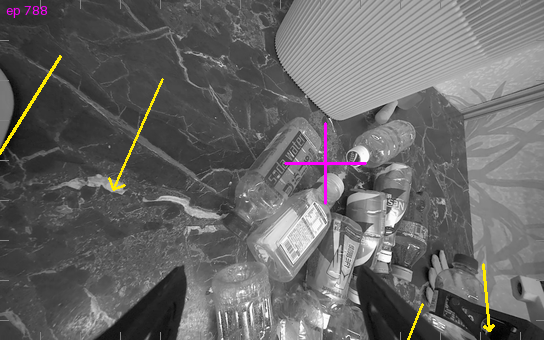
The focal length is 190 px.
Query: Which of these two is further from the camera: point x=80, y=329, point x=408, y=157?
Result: point x=408, y=157
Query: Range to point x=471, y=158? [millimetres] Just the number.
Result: 670
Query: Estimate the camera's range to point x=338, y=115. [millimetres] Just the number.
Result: 345
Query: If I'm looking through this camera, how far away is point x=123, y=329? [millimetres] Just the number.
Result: 60
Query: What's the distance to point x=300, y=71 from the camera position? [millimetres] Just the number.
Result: 308
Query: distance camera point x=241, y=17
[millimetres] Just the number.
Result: 297
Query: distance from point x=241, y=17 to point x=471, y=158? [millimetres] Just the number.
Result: 857
